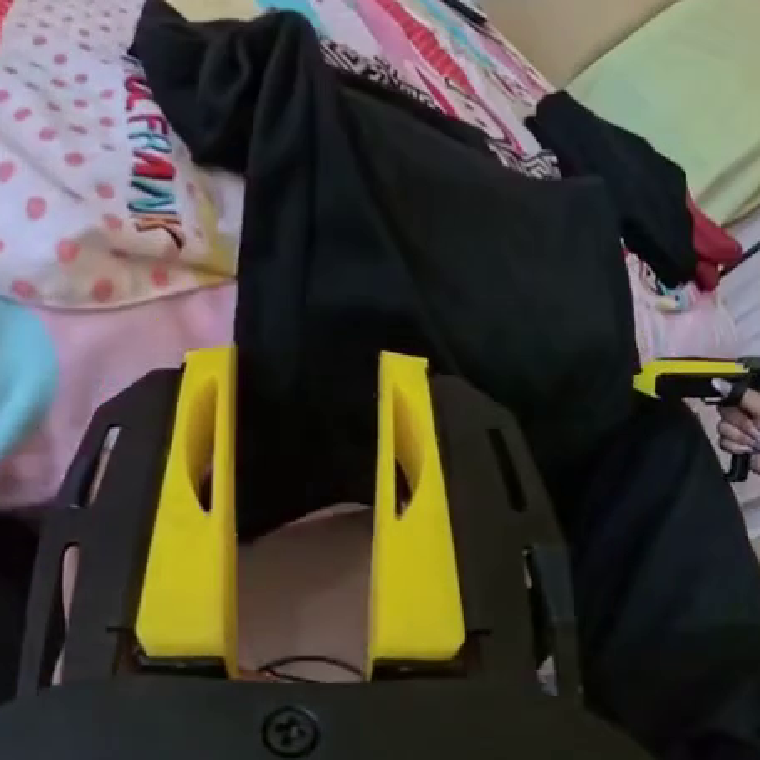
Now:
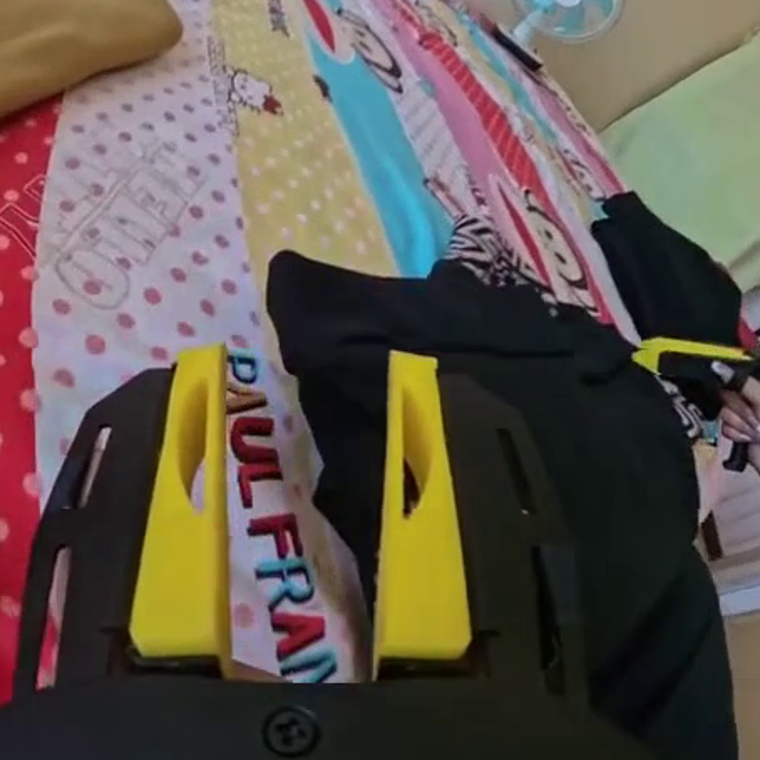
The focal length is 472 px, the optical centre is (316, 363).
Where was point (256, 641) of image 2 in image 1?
[113, 163]
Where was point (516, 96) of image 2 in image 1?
[452, 33]
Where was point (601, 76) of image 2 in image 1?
[552, 33]
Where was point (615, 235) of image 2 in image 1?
[551, 128]
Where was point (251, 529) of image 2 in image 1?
[127, 118]
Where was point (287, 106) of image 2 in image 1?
out of view
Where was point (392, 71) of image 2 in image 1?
out of view
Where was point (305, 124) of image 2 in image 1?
out of view
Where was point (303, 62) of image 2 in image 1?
out of view
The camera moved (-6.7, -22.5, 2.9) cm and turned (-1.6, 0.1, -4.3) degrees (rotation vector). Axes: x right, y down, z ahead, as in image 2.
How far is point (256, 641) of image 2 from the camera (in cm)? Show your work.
Match in image 1: (113, 163)
Lens distortion: too large to triangulate
Estimated depth: about 17.5 cm
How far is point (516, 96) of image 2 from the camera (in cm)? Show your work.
Match in image 1: (452, 33)
Lens distortion: too large to triangulate
Estimated depth: about 102.9 cm
